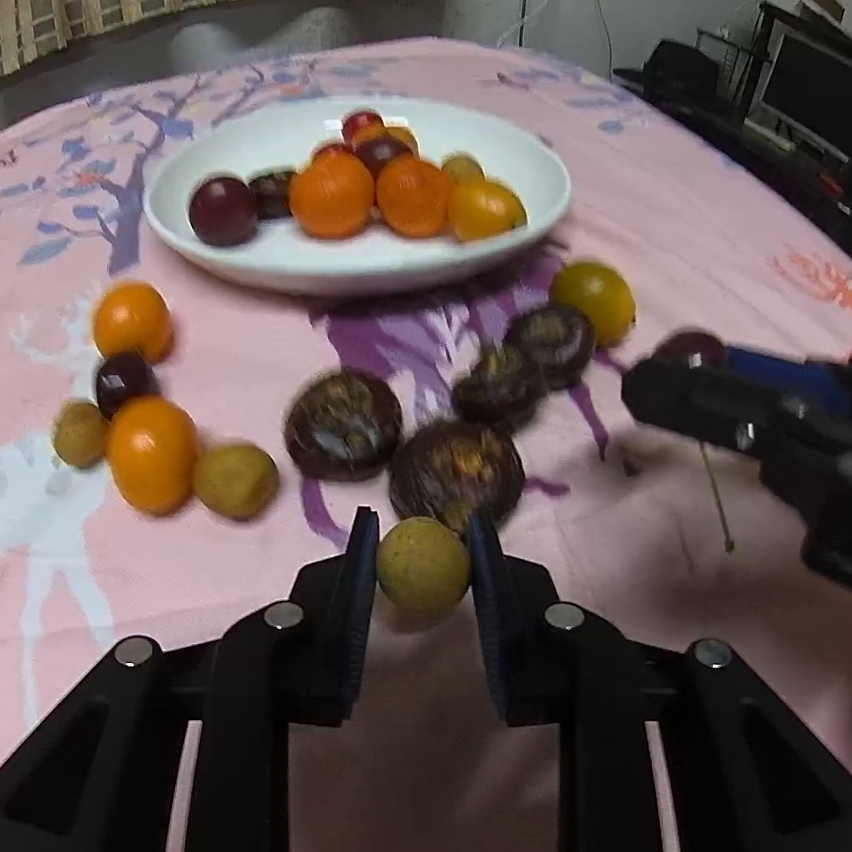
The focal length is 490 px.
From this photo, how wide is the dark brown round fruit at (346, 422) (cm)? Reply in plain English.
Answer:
Maybe 4.0 cm.
